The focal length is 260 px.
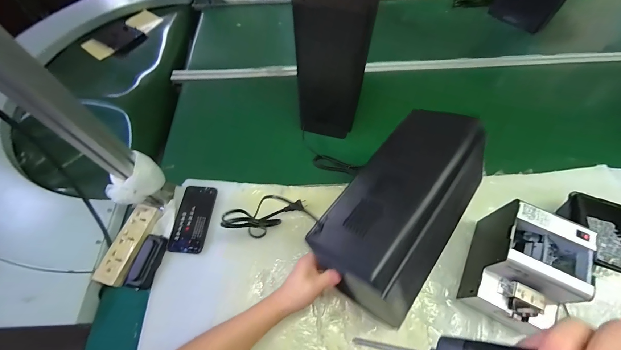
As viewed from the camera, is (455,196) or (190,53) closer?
(455,196)

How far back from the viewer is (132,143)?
2.376 feet

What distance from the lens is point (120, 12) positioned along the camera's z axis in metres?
1.03

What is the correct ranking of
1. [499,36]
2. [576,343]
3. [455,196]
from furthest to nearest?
[499,36] → [455,196] → [576,343]

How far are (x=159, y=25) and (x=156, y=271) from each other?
0.97 m

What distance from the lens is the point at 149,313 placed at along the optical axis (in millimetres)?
519

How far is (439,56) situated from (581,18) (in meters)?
0.96

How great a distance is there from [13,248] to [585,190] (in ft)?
4.40

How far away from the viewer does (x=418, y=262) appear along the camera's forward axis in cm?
40.1

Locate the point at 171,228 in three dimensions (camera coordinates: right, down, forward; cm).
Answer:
(-31.6, 12.2, 60.2)

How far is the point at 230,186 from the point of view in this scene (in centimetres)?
65.0

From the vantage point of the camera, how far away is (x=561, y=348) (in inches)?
5.99

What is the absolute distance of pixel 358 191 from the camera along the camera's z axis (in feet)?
1.43

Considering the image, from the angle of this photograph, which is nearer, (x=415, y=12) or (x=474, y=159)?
(x=474, y=159)

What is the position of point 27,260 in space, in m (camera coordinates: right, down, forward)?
(-0.639, 0.192, 0.597)

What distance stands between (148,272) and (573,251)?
798 millimetres

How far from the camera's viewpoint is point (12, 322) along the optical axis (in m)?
0.54

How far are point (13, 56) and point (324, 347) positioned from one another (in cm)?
61.7

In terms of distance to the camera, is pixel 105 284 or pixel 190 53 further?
pixel 190 53

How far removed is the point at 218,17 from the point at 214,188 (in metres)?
0.79

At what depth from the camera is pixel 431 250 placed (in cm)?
43.1

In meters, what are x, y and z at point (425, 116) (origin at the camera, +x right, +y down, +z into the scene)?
(0.195, -0.099, 0.449)

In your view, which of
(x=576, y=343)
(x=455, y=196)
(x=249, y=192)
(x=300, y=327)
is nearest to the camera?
(x=576, y=343)
